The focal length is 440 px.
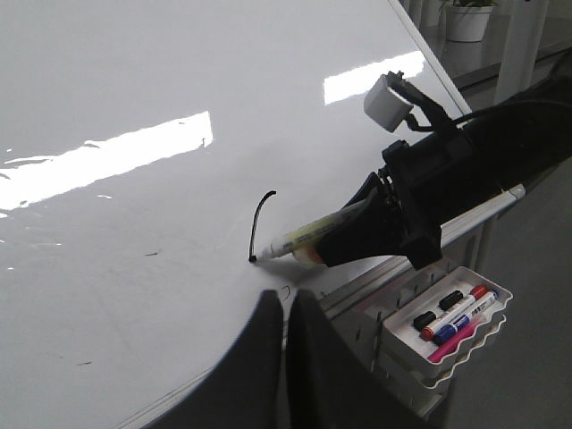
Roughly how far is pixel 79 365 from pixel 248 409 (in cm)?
28.3

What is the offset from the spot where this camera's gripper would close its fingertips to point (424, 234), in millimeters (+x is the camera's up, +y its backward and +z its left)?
(8, -171, -90)

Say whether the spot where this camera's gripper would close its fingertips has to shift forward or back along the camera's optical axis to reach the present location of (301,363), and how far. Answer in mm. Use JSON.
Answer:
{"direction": "back", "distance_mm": 33}

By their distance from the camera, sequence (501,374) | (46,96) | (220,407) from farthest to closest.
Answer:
(501,374) > (46,96) > (220,407)

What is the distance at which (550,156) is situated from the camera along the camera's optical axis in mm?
295

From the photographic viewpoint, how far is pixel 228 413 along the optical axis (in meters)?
0.06

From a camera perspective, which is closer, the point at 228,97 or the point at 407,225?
the point at 407,225

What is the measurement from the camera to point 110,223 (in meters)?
0.34

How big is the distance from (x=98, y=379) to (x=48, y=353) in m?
0.04

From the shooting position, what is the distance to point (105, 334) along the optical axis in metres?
0.31

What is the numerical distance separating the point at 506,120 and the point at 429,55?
35.9 centimetres

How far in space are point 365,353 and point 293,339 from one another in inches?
20.20

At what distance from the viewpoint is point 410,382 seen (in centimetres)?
55.3

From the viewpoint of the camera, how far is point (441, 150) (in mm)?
317

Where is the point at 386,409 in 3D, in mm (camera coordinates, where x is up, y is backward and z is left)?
(-31, -66, -15)

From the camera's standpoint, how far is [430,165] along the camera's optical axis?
317 millimetres

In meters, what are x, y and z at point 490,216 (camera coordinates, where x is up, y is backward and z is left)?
(-0.024, -0.545, -0.250)

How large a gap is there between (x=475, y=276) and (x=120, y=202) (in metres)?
0.53

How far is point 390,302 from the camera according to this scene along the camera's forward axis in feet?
1.87

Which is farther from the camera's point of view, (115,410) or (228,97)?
(228,97)

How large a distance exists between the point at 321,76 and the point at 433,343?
363 mm

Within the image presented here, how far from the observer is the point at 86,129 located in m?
0.36

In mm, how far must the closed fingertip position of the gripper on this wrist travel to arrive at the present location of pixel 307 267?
293

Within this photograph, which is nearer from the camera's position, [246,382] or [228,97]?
[246,382]

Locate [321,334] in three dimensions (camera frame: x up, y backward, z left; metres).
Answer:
(-0.028, -0.088, -0.007)

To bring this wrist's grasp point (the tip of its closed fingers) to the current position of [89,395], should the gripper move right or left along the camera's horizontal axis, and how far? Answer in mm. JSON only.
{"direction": "left", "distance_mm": 130}

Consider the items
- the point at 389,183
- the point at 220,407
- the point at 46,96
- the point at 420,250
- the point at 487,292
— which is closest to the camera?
the point at 220,407
